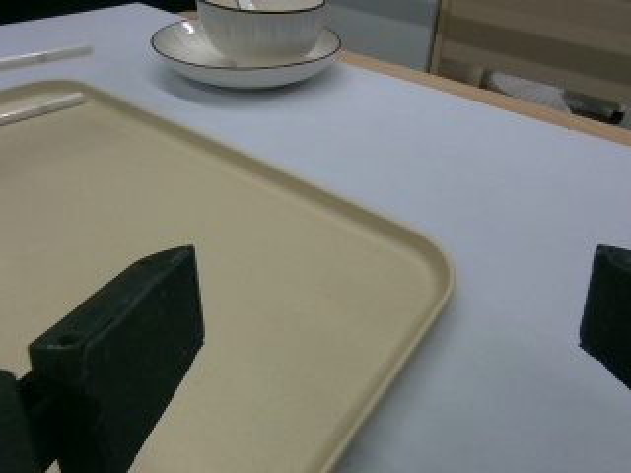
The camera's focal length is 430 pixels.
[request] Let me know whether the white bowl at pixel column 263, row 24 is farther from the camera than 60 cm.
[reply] nope
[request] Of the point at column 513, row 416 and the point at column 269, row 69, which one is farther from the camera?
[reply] point at column 269, row 69
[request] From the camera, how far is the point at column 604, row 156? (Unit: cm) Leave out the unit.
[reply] 31.7
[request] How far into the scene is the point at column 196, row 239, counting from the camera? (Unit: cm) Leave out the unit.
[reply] 23.8
